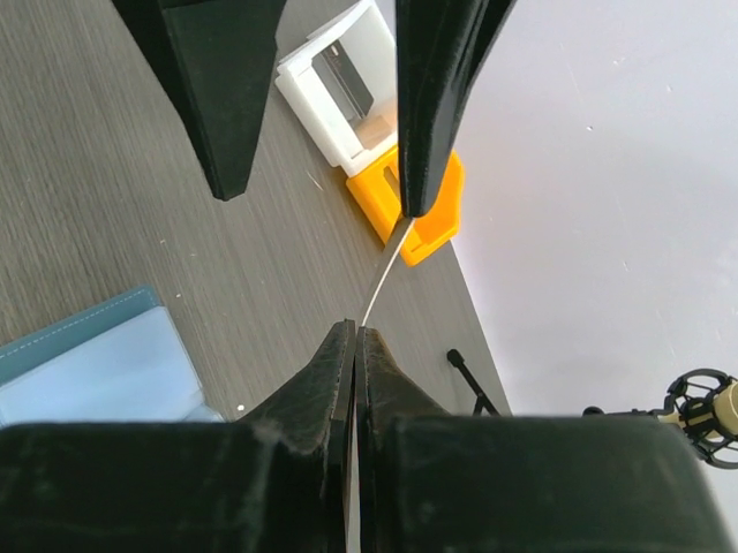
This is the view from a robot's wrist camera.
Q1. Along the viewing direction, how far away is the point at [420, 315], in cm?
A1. 59

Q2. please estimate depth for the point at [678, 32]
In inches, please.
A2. 24

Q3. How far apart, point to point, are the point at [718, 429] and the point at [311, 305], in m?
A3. 0.39

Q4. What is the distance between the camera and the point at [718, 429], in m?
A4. 0.46

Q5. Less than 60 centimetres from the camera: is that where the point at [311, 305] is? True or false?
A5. true

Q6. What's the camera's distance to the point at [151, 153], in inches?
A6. 12

